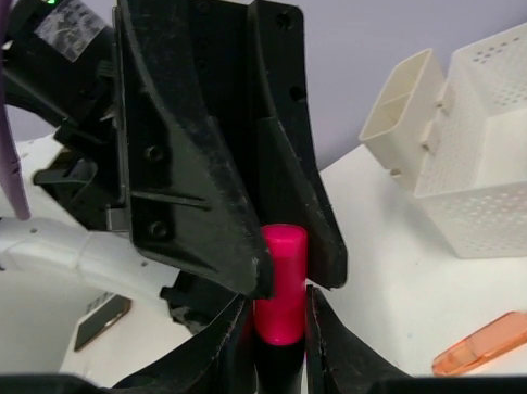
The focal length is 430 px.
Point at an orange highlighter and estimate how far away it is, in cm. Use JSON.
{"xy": [505, 333], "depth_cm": 33.8}
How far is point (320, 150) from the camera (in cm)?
68.6
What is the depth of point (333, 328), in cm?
10.4
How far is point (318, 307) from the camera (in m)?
0.120
